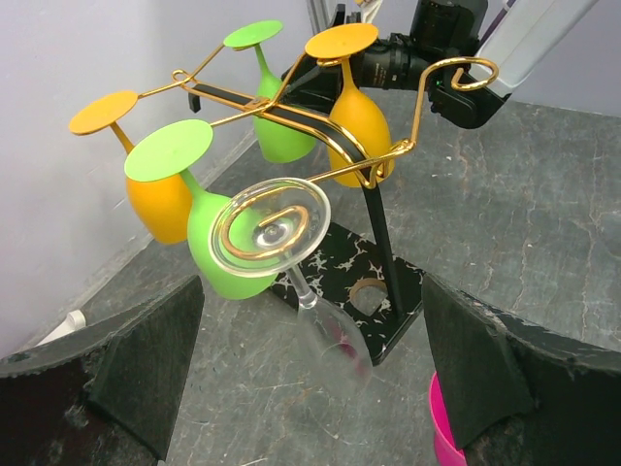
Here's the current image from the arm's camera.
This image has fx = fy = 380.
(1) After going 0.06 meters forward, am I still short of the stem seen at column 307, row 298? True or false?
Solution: False.
